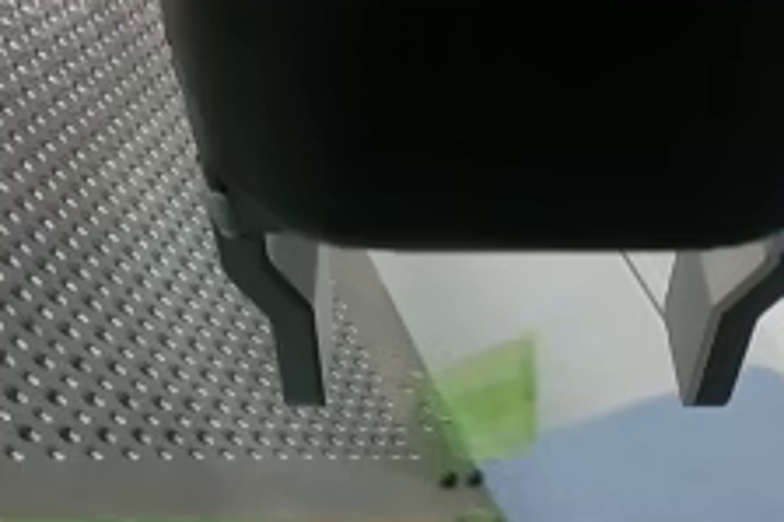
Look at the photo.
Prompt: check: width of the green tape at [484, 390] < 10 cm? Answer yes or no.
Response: Yes.

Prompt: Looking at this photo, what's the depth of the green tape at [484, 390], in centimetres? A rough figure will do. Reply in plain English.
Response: The image puts the green tape at [484, 390] at a depth of 75 cm.

